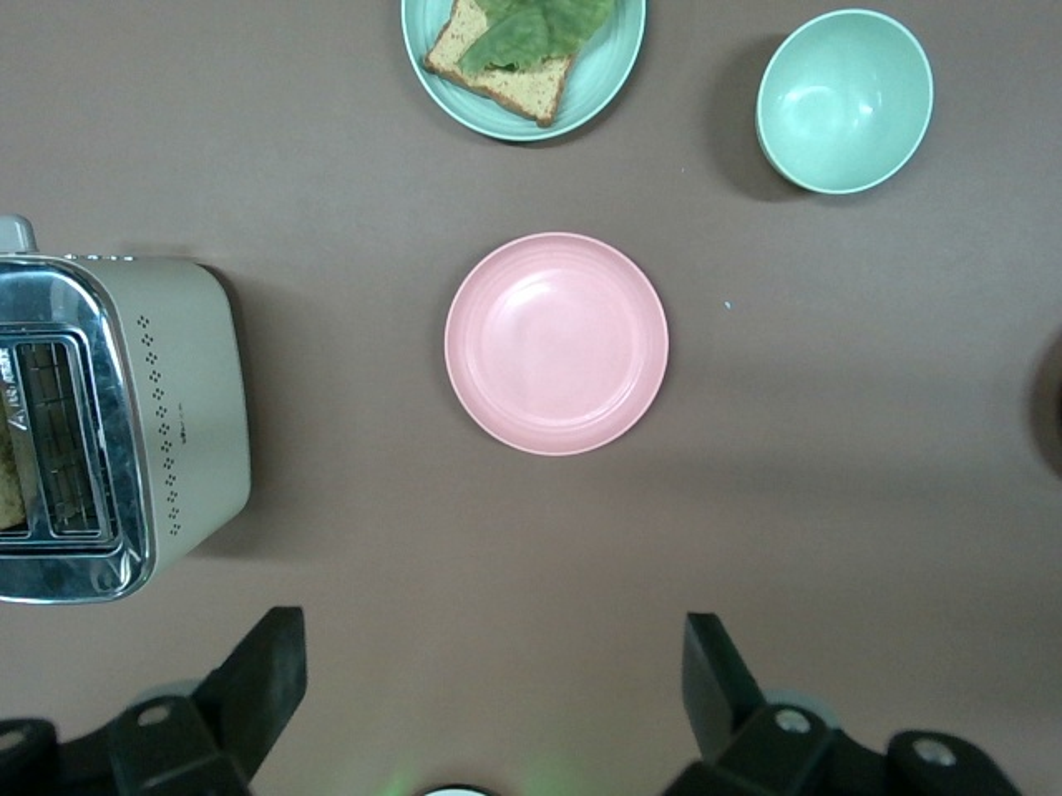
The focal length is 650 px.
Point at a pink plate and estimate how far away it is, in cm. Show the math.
Position in the image: (555, 324)
Edges: (452, 378), (662, 308)
Size in pixels = √((662 − 452)² + (378 − 308)²) = 221 px
True size ≈ 19.8 cm
Distance = focal length × true size / size in pixels = 650 × 19.8 / 221 = 58.2 cm
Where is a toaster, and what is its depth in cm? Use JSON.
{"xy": [123, 440], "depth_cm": 44.1}
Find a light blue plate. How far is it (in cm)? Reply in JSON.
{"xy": [603, 67], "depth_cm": 53.2}
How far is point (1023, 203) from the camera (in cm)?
55.5
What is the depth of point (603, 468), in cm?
61.4
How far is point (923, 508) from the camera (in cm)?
61.0
